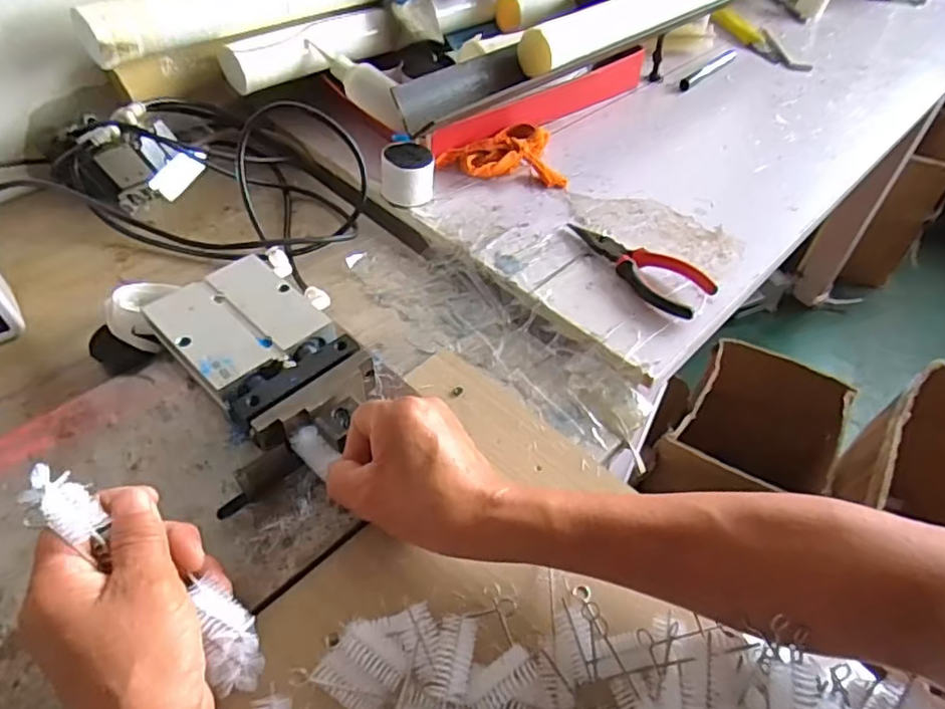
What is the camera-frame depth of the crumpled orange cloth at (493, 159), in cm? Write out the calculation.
Edges: (435, 161), (567, 178)
Real span across the view ≈ 14.8 cm
Span in the image = √((567 - 435)² + (178 - 161)²) = 133 px
Focal length ≈ 620 px
Distance = focal length · real span / span in the image = 620 · 14.8 / 133 = 69.0 cm
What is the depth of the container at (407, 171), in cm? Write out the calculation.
Edges: (407, 141), (407, 208)
Real span across the view ≈ 6.8 cm
Span in the image = 208 - 141 = 67 px
Distance = focal length · real span / span in the image = 620 · 6.8 / 67 = 62.9 cm
